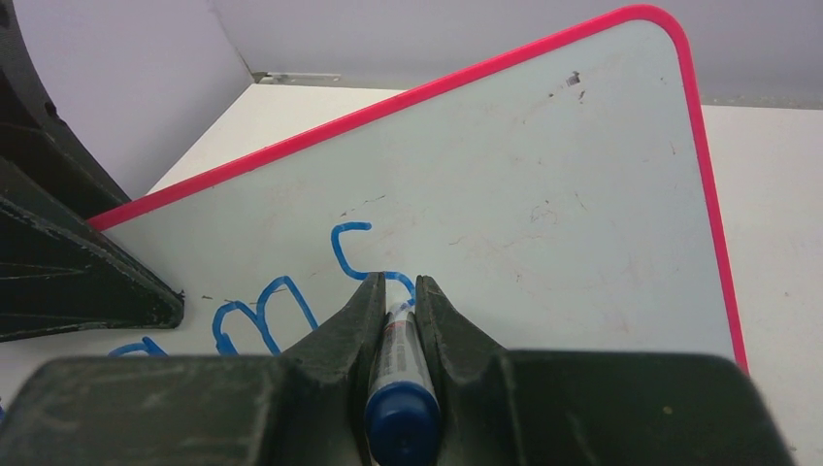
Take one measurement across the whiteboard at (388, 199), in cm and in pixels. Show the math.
Real size ≈ 23.8 cm
Endpoints: (110, 211), (714, 185)
Apparent size = sqrt((714 - 110)^2 + (211 - 185)^2) = 605 px
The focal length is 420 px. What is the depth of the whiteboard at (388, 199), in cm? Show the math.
Depth = focal length * real size / apparent size = 420 * 23.8 / 605 = 16.5 cm
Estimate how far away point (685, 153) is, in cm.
16.6
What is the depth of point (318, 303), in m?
0.176
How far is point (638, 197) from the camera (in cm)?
16.9
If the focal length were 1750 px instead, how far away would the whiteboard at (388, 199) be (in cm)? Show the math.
Depth = focal length * real size / apparent size = 1750 * 23.8 / 605 = 68.8 cm
